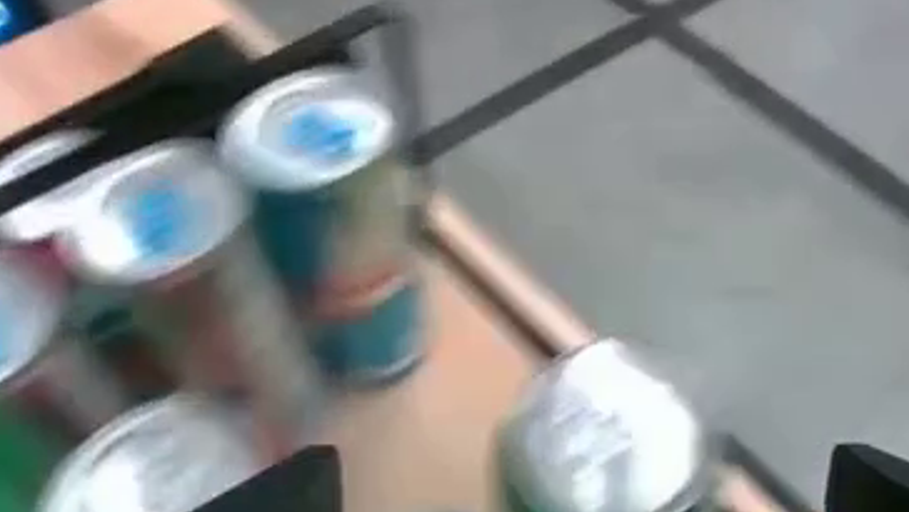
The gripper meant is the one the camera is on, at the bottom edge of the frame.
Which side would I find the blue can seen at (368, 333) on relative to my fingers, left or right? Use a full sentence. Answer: For alignment with the blue can seen at (368, 333), the direction of travel is left.
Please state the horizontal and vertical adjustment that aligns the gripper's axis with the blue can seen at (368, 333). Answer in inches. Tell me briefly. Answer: The gripper should go 2.9 inches left and 2.1 inches down.
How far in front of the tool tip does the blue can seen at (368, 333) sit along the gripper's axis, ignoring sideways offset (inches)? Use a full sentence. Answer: Counting only the direction the gripper points, the blue can seen at (368, 333) is ahead of the jaw tips by 8.2 inches.
